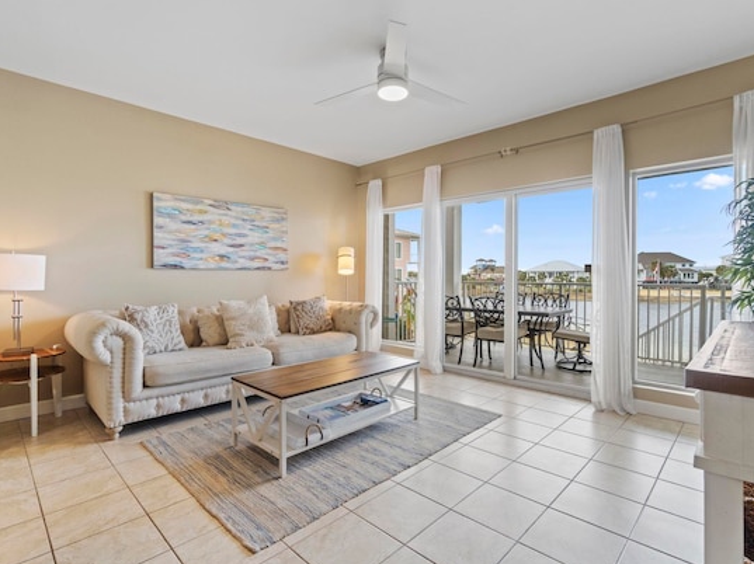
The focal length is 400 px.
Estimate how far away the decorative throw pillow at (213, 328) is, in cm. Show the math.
Edges: (211, 311), (211, 346)
True size ≈ 34.2 cm
Apparent size = 346 - 311 = 35 px
Depth = focal length * true size / apparent size = 400 * 34.2 / 35 = 390.9 cm
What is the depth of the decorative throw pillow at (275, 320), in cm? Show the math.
Edges: (270, 303), (276, 336)
True size ≈ 37.5 cm
Apparent size = sqrt((276 - 270)^2 + (336 - 303)^2) = 34 px
Depth = focal length * true size / apparent size = 400 * 37.5 / 34 = 441.2 cm
